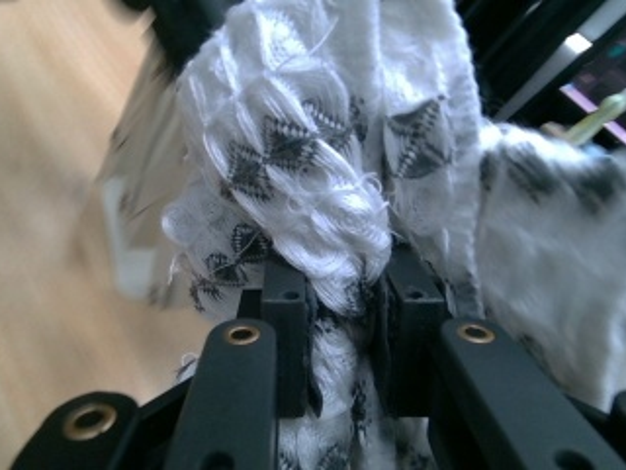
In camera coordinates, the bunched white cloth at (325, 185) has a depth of 8 cm.
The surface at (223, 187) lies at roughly 8 cm from the camera.
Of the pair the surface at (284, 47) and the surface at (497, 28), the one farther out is the surface at (497, 28).
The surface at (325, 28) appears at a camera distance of 8 cm.
